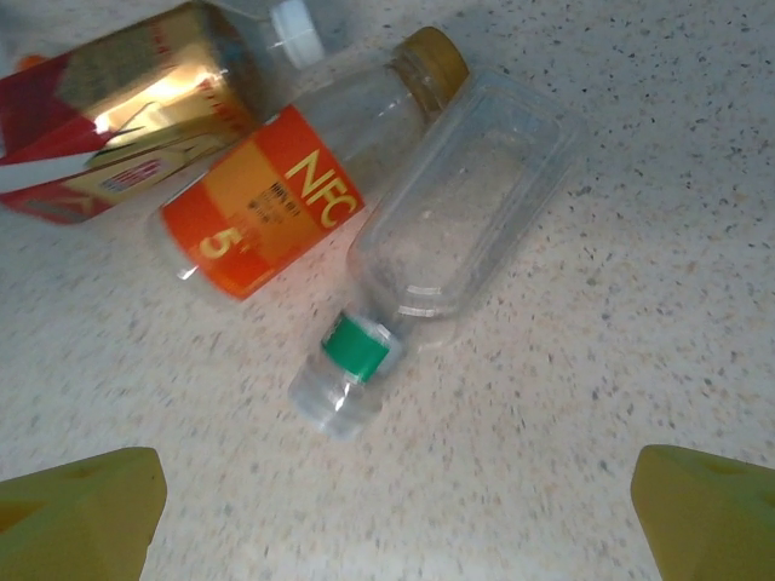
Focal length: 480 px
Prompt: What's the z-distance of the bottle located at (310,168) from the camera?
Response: approximately 7.8 in

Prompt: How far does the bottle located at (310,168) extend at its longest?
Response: approximately 6.1 in

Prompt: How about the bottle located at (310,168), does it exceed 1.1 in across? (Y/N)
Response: Y

